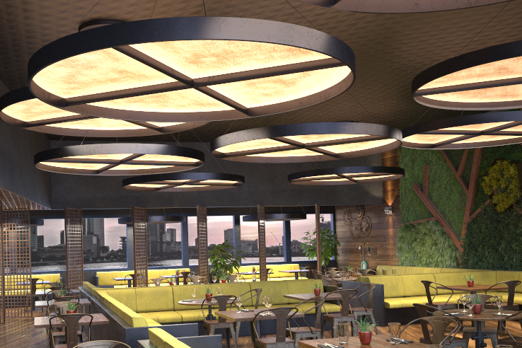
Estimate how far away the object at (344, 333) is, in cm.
538.7
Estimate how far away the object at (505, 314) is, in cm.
701.8
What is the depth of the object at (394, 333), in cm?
529.3
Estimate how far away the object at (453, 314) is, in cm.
721.5
